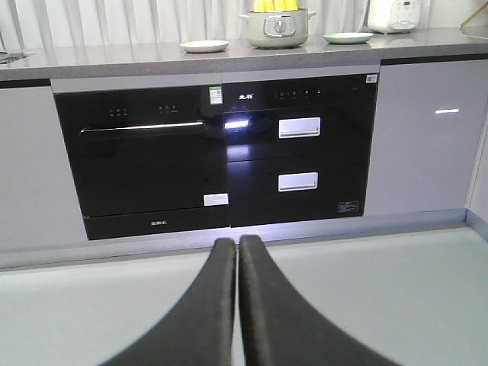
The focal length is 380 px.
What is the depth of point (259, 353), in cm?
6.8
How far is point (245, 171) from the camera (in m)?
1.54
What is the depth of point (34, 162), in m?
1.42
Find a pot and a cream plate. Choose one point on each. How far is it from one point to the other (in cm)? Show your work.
Pot: pixel (271, 30), depth: about 139.0 cm
Cream plate: pixel (341, 38), depth: about 146.2 cm
Difference in the image plane: about 27.4 cm
Depth difference = 146.2 - 139.0 = 7.2 cm
Straight-line distance = sqrt(difference in the image plane^2 + depth difference^2) = sqrt(27.4^2 + 7.2^2) = 28.3 cm
